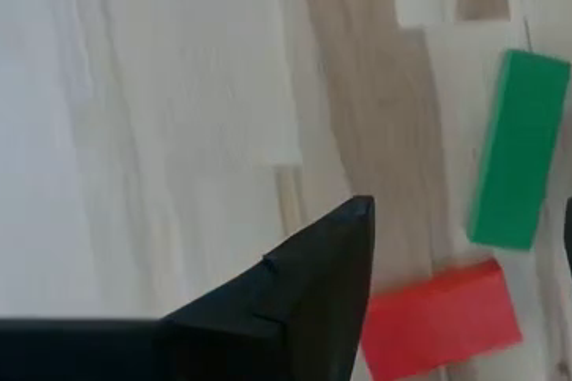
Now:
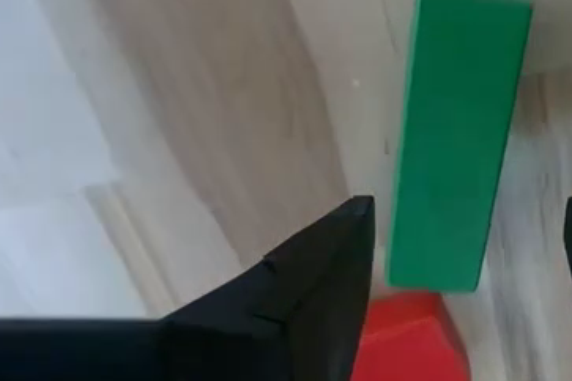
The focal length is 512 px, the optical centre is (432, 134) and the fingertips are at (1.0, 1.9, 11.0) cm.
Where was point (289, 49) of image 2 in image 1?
[424, 88]
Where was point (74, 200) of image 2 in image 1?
[264, 172]
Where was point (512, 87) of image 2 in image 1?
[558, 117]
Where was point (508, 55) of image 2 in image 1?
[556, 96]
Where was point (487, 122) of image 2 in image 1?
[541, 138]
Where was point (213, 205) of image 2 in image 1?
[353, 182]
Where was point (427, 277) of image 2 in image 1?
[499, 236]
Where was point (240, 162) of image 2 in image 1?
[378, 155]
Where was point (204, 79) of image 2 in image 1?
[368, 100]
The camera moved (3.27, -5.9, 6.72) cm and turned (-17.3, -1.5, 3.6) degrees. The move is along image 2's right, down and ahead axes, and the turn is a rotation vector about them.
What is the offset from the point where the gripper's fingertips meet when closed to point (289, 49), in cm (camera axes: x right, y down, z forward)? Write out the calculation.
Same point in image 1: (424, 88)
Lens distortion: small
With the camera's turn undone = (424, 88) rotated by (17.3, 1.5, -3.6) degrees = (429, -77)
Disparity in x = 429 - 289 = 140 px
Pixels from centre = 429 - 432 = -3 px
Depth = (focal length · move right - pixels from centre · move ahead) / disparity = (512 · 3.27 - (-3) · 6.72) / 140 = (1674.24 - (-20.16)) / 140 = 1694.4 / 140 = 12.1 cm
Right of the camera = (x - centre x) · depth / focal length = (289 - 432) · 12.1 / 512 = -3.4 cm
Down from the camera = (y - centre y) · depth / focal length = (49 - 134) · 12.1 / 512 = -2.0 cm
From the fingertips = (right, down, depth) - fingertips = (-3.4, -2.0, 12.1) - (1.0, 1.9, 11.0) = (-4.4, -3.9, 1.1) cm
If I closed now, would that point be between the fingertips? no
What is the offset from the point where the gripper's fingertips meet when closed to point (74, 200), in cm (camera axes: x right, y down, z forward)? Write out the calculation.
Same point in image 1: (264, 172)
Lens distortion: small
With the camera's turn undone = (264, 172) rotated by (17.3, 1.5, -3.6) degrees = (273, 26)
Disparity in x = 273 - 74 = 199 px
Pixels from centre = 273 - 432 = -159 px
Depth = (focal length · move right - pixels from centre · move ahead) / disparity = (512 · 3.27 - (-159) · 6.72) / 199 = (1674.24 - (-1068.48)) / 199 = 2742.72 / 199 = 13.8 cm
Right of the camera ≈ -9.8 cm
Down from the camera ≈ 1.8 cm
From the fingertips = (right, down, depth) - fingertips = (-9.8, 1.8, 13.8) - (1.0, 1.9, 11.0) = (-10.8, -0.1, 2.8) cm
If I closed now, would that point be between the fingertips? no
